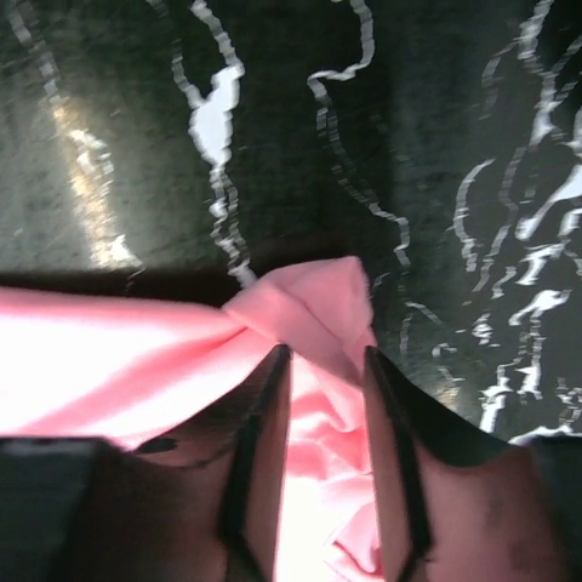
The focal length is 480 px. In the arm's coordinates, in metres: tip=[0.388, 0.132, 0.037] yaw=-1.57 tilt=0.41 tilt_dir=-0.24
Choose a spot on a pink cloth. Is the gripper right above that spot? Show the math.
Pink cloth: at (39, 364)
Spot straight below the gripper: (322, 342)
Offset right in the picture ≈ -0.095 m
Offset up in the picture ≈ -0.006 m
Picture right, in the arm's axes = (cos(yaw), sin(yaw)) = (cos(-1.57), sin(-1.57)) = (0.001, -1.000)
Picture up, in the arm's axes = (-sin(yaw), cos(yaw)) = (1.000, 0.001)
Move = offset right × picture right + offset up × picture up = -0.095 × (0.001, -1.000) + (-0.006) × (1.000, 0.001) = (-0.006, 0.095) m
Target = tip + move = (0.388, 0.132) + (-0.006, 0.095) = (0.382, 0.227) m
Distance to move = √((-0.006)² + 0.095²) = 0.095 m
Lined up (within 0.02 m)? 0.095 ≥ 0.02, so no
